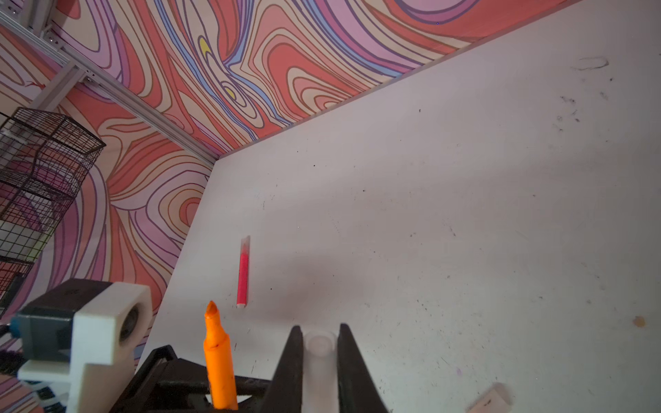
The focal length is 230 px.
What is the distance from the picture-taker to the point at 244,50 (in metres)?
0.497

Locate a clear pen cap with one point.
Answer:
(319, 345)

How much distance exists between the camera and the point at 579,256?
21.3cm

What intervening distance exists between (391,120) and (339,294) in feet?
0.964

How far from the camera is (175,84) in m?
0.602

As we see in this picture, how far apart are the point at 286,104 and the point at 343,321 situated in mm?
491

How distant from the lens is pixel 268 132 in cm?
68.3

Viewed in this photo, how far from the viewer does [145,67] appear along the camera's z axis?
0.570 m

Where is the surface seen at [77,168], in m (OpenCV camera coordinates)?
(-0.542, -0.080, 0.524)

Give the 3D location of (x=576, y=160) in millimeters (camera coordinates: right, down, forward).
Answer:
(274, -45, 244)

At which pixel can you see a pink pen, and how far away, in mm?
[243, 275], 450 mm

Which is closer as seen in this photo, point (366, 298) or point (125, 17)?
point (366, 298)

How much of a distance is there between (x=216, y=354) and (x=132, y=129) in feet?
2.437

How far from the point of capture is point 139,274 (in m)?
0.622

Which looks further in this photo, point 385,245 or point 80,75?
point 80,75

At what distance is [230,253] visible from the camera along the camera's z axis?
0.519 metres

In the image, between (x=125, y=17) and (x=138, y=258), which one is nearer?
(x=125, y=17)

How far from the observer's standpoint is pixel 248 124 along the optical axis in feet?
2.213

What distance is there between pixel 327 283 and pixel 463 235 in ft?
0.627
